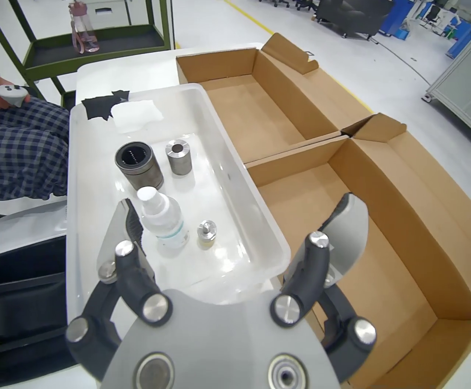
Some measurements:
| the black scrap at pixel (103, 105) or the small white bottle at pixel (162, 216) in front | the small white bottle |
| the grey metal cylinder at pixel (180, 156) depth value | 272 millimetres |
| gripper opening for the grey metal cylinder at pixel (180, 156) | 35 millimetres |
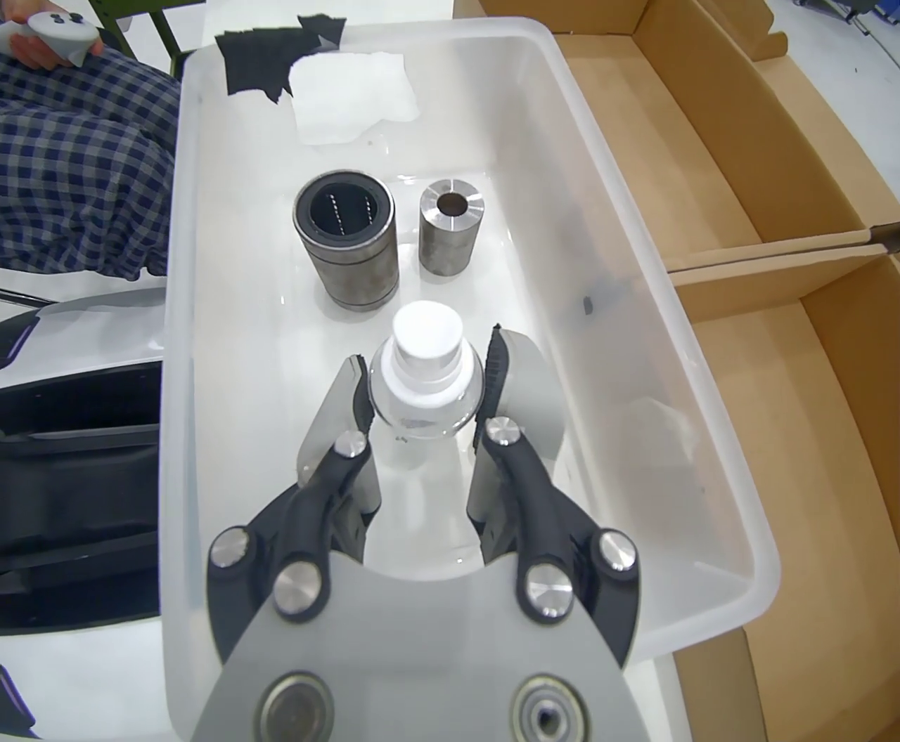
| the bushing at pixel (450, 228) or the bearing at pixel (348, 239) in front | the bearing |
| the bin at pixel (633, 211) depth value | 142 millimetres |
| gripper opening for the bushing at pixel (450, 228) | 35 millimetres |
